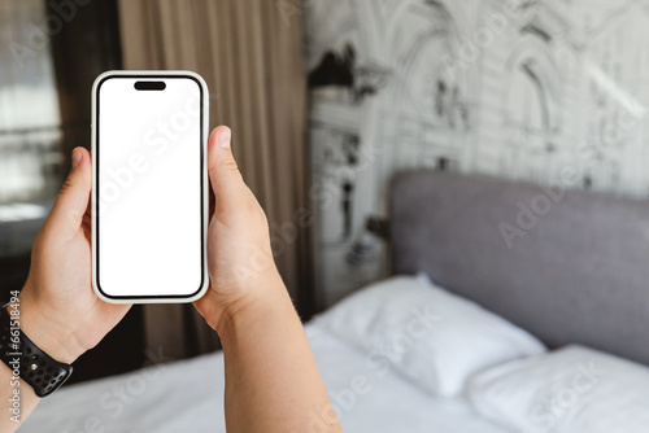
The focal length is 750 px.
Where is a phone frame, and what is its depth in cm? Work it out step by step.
Location: (203, 182)
Endpoints: (151, 301), (153, 70)
Size in the image = √((153 − 151)² + (301 − 70)²) = 231 px
Actual size ≈ 15.0 cm
Depth = focal length × actual size / size in the image = 750 × 15.0 / 231 = 48.7 cm
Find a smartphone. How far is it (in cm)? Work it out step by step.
Location: (148, 186)
Endpoints: (148, 302), (151, 71)
Size in the image = √((151 − 148)² + (302 − 71)²) = 231 px
Actual size ≈ 15.2 cm
Depth = focal length × actual size / size in the image = 750 × 15.2 / 231 = 49.4 cm
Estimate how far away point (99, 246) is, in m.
0.488
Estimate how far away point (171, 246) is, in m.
0.492
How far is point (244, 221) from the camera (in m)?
0.477
